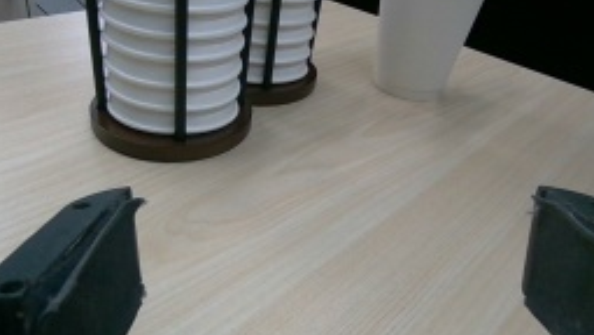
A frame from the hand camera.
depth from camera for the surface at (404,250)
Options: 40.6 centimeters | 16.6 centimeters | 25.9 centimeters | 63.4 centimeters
25.9 centimeters
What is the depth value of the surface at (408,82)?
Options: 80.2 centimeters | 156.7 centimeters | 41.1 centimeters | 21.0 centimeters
41.1 centimeters
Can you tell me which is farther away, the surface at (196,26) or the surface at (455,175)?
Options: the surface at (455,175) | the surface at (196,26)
the surface at (455,175)
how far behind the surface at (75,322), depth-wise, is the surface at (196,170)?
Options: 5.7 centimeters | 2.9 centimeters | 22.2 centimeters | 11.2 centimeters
22.2 centimeters
